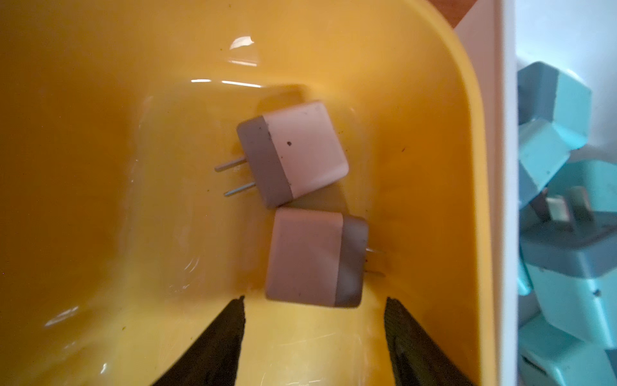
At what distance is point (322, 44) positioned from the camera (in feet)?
0.33

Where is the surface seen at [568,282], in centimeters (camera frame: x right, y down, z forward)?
(11.4, 4.0, 9.6)

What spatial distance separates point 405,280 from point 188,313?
0.367 ft

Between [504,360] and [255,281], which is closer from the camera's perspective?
[504,360]

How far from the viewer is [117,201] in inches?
4.20

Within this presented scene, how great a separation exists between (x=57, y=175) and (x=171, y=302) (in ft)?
0.23

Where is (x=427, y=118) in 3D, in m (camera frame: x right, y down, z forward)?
(0.051, -0.028, 0.094)

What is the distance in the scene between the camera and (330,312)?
0.12m

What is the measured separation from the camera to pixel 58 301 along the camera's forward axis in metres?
0.09

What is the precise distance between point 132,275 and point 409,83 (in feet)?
0.53

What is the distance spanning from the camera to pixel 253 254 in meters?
0.12

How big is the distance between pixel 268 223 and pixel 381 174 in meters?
0.07

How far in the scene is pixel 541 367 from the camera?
0.12m

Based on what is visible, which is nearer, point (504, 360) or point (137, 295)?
point (504, 360)

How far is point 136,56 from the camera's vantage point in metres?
0.10

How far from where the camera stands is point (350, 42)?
0.10 meters
